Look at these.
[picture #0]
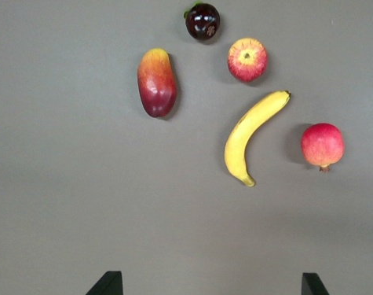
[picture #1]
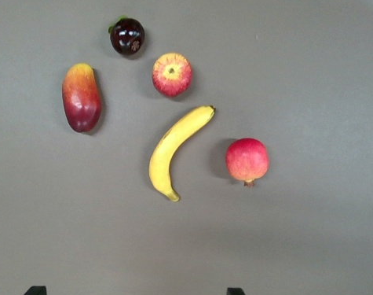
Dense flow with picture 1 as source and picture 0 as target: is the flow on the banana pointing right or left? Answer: Right
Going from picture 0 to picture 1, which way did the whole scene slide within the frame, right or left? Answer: Left
